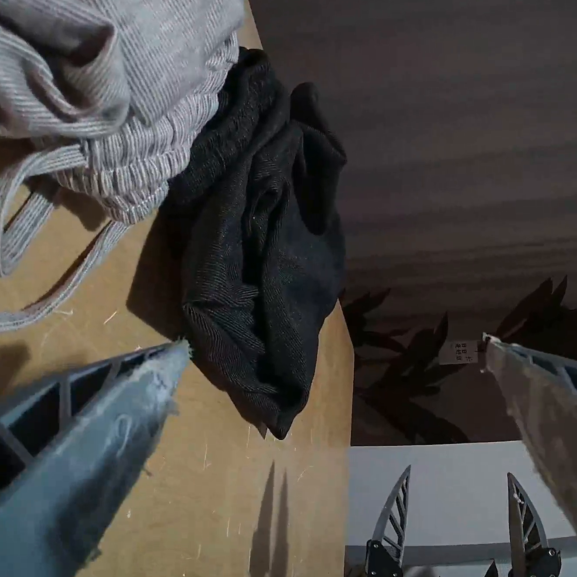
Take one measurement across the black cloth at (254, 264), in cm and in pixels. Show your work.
Real size ≈ 25.2 cm
Opposite edges: (252, 408), (258, 50)
Size in the image = sqrt((258 - 252)^2 + (408 - 50)^2) = 358 px
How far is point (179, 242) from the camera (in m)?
0.245
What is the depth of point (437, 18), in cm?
88.0
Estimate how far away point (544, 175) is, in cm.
116.3
